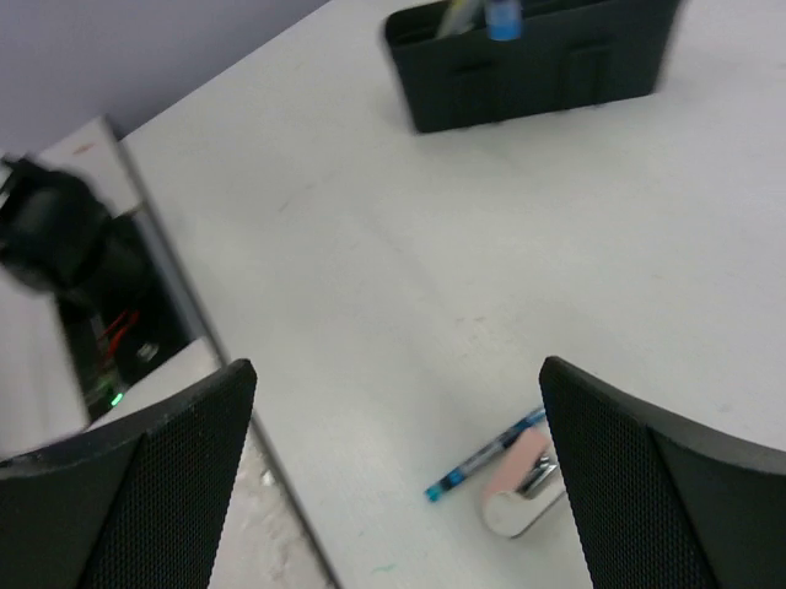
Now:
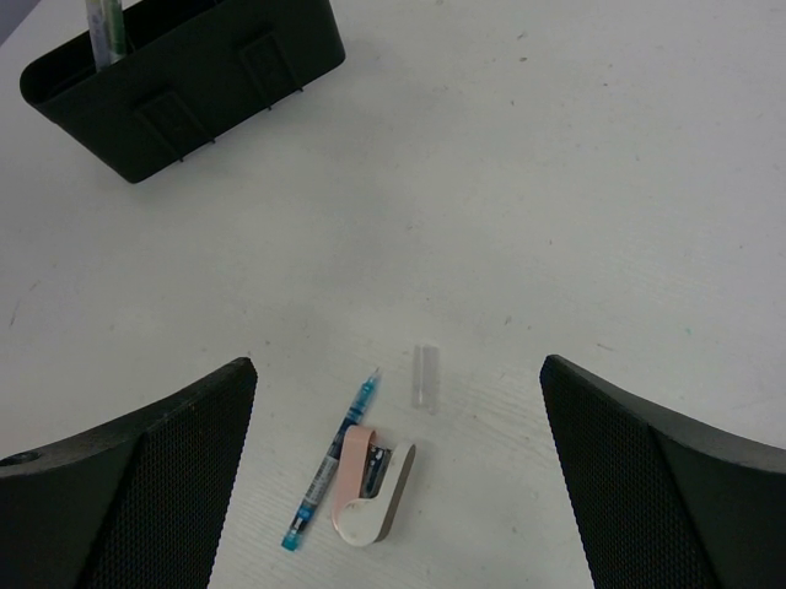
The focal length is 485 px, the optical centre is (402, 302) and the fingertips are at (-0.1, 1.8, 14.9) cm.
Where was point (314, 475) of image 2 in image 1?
[477, 450]
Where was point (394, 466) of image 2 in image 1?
[558, 483]
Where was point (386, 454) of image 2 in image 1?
[553, 469]
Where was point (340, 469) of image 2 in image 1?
[507, 459]
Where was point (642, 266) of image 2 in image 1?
out of view
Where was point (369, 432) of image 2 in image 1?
[545, 442]
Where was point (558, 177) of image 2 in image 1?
out of view
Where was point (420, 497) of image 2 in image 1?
[564, 521]
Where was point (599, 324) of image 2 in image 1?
out of view
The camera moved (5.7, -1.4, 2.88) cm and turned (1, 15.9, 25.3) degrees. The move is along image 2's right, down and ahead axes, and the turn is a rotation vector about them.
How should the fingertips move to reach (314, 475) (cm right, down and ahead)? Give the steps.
Same point in image 1: (477, 450)
Lens distortion: small
Corrected for the turn = (477, 450) rotated by (-1, -15.9, -25.3) degrees = (403, 439)
Parallax in x = 403 - 314 = 89 px
Pixels from centre = 403 - 402 = 1 px
Depth = (focal length · move right - pixels from centre · move ahead) / parallax = (485 · 5.7 - 1 · 2.88) / 89 = (2764.5 - 2.88) / 89 = 2761.62 / 89 = 31.0 cm
Right of the camera = (x - centre x) · depth / focal length = (314 - 402) · 31.0 / 485 = -5.6 cm
Down from the camera = (y - centre y) · depth / focal length = (475 - 302) · 31.0 / 485 = 11.1 cm
From the fingertips = (right, down, depth) - fingertips = (-5.6, 11.1, 31.0) - (-0.1, 1.8, 14.9) = (-5.5, 9.3, 16.1) cm
Between the fingers? no
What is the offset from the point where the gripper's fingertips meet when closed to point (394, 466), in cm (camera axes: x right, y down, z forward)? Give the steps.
Same point in image 1: (558, 483)
Lens distortion: small
Corrected for the turn = (558, 483) rotated by (-1, -15.9, -25.3) degrees = (482, 429)
Parallax in x = 482 - 394 = 88 px
Pixels from centre = 482 - 402 = 80 px
Depth = (focal length · move right - pixels from centre · move ahead) / parallax = (485 · 5.7 - 80 · 2.88) / 88 = (2764.5 - 230.4) / 88 = 2534.1 / 88 = 28.8 cm
Right of the camera = (x - centre x) · depth / focal length = (394 - 402) · 28.8 / 485 = -0.5 cm
Down from the camera = (y - centre y) · depth / focal length = (466 - 302) · 28.8 / 485 = 9.7 cm
From the fingertips = (right, down, depth) - fingertips = (-0.5, 9.7, 28.8) - (-0.1, 1.8, 14.9) = (-0.4, 7.9, 13.9) cm
Between the fingers? no
